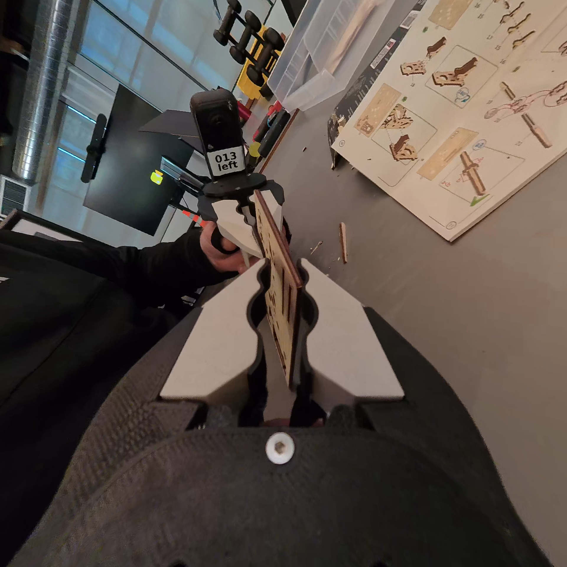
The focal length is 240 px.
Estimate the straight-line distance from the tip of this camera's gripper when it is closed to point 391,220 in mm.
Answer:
126

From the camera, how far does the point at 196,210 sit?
417.7 centimetres

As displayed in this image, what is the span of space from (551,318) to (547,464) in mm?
63

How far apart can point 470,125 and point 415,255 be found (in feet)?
0.358

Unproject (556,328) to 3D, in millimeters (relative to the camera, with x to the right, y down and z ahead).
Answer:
(127, 21, 111)

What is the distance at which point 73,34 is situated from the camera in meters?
3.339

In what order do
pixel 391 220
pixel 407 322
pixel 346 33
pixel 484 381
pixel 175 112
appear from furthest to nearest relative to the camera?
1. pixel 175 112
2. pixel 346 33
3. pixel 391 220
4. pixel 407 322
5. pixel 484 381

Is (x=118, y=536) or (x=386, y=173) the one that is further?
(x=386, y=173)

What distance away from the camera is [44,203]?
13.462 feet

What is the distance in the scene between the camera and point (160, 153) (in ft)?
10.482

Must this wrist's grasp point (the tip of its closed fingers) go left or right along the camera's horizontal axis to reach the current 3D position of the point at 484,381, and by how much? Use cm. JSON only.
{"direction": "right", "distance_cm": 10.4}

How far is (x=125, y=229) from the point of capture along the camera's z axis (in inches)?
169.62

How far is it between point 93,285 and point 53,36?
471.4cm

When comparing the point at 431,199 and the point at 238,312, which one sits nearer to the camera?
the point at 238,312

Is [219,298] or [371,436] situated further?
[219,298]

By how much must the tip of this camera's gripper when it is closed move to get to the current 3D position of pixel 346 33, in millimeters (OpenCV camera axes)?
(102, -392, 235)

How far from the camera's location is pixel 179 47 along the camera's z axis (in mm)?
3711

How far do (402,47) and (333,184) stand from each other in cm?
14.3

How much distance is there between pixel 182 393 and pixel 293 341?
0.299 feet

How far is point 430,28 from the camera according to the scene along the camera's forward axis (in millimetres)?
197

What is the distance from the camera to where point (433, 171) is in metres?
0.198

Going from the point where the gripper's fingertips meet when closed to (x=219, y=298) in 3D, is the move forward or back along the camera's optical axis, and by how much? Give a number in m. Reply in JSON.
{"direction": "back", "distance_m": 0.054}

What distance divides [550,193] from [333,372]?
16.6cm

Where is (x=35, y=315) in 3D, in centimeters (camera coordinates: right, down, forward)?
(-24.8, 3.2, 23.8)

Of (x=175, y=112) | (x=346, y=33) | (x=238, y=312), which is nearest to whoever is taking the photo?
(x=238, y=312)

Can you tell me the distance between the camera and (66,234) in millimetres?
782

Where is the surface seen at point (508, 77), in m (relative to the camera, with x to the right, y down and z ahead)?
(0.163, -0.149, 0.172)
